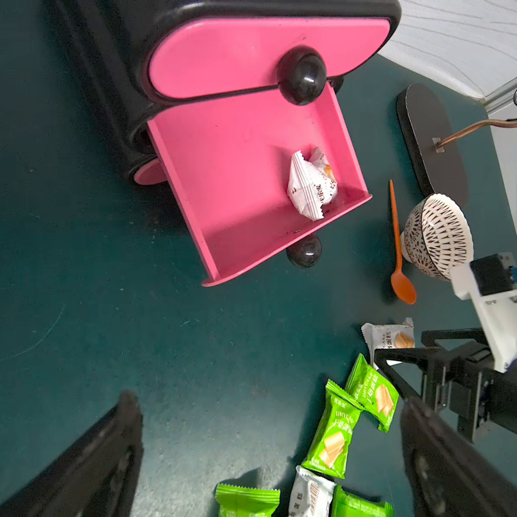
[request] Estimate the sideways and vertical offset of the white cookie packet @ 313,185 from the gripper's line of sight.
[reply] 3.1 cm to the right and 2.8 cm up
[request] Determine the axial distance between the fingertips and the white cookie packet @ 313,185.
[reply] About 16.6 cm
[request] Lateral shift needed to align the end effector with the white patterned bowl @ 437,239?
[reply] 24.2 cm to the right
[request] How far in the gripper's pointing direction does the white patterned bowl @ 437,239 lie beyond the fingertips?
[reply] About 32.9 cm
